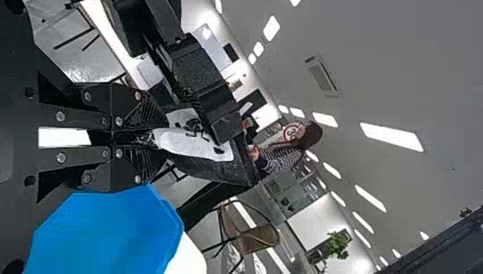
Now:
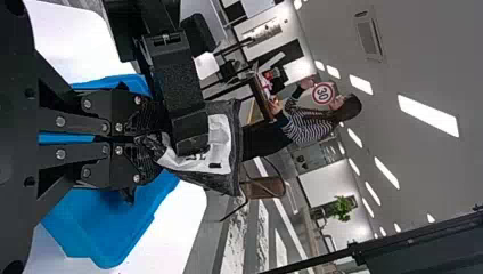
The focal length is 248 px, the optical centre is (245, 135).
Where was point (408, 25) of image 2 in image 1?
[352, 63]
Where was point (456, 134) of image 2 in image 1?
[420, 149]
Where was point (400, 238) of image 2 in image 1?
[406, 261]
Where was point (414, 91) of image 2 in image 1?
[372, 117]
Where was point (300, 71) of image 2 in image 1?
[267, 117]
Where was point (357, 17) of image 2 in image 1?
[307, 63]
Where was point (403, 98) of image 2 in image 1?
[366, 125]
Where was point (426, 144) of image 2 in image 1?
[398, 163]
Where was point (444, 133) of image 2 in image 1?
[409, 149]
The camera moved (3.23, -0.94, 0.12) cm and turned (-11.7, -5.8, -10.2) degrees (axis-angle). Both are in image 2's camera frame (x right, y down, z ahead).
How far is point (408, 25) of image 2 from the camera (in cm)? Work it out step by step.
In image 1: (352, 63)
Lens distortion: small
Corrected for the turn = (352, 63) rotated by (11.7, 5.8, 10.2) degrees = (411, 24)
Disparity in x = 411 - 408 = 3 px, too small to triangulate
Depth by eye: about 296.1 cm
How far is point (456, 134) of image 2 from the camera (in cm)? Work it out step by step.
In image 1: (420, 149)
Lens distortion: small
Corrected for the turn = (420, 149) rotated by (11.7, 5.8, 10.2) degrees = (459, 133)
Disparity in x = 459 - 456 = 3 px, too small to triangulate
Depth by eye: about 278.3 cm
